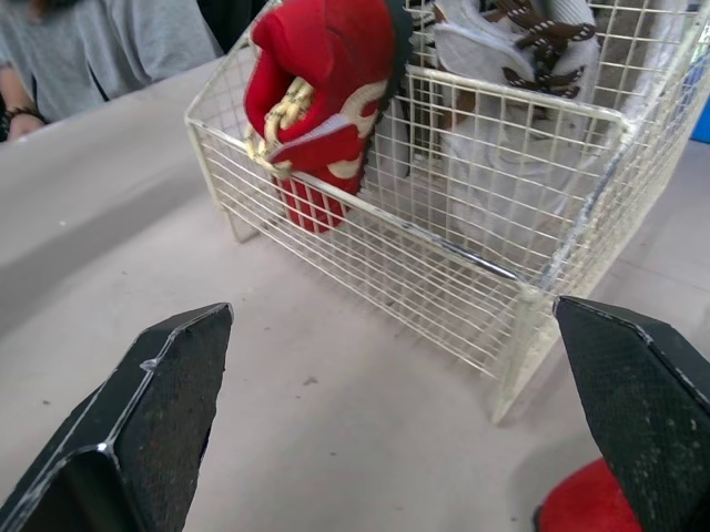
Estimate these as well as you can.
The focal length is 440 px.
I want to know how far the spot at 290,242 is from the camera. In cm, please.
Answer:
Approx. 34.4 cm.
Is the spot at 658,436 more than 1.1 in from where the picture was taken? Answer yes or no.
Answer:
Yes.
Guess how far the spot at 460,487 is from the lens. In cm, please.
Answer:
Approx. 20.2 cm.
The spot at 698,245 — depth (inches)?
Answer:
Approx. 11.8 in.
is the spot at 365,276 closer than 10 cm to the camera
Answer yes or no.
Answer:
No.
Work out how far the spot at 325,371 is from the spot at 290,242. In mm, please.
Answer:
Approx. 126 mm.
